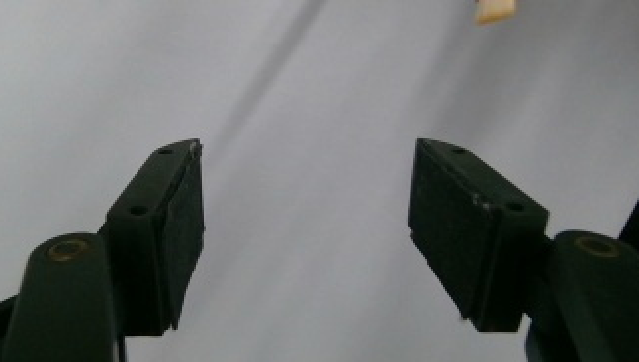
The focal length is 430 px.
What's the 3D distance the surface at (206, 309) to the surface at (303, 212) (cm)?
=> 5.9 cm
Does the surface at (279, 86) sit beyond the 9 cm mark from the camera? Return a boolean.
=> true
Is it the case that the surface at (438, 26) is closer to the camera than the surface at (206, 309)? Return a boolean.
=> false
